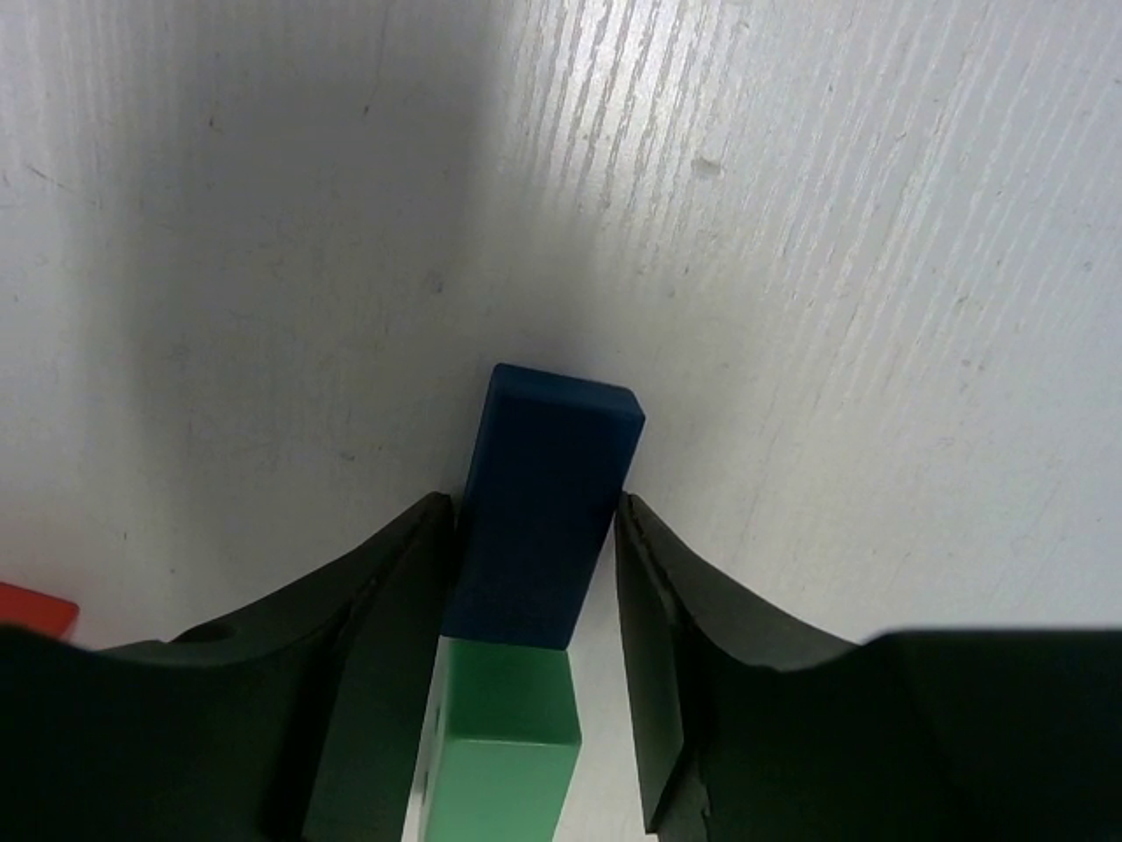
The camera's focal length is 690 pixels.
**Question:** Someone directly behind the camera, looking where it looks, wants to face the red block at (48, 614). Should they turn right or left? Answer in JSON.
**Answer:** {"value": "left"}

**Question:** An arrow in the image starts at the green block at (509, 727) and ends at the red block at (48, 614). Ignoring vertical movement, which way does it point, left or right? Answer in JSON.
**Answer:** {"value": "left"}

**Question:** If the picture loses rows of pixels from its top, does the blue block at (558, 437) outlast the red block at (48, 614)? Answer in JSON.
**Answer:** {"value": "no"}

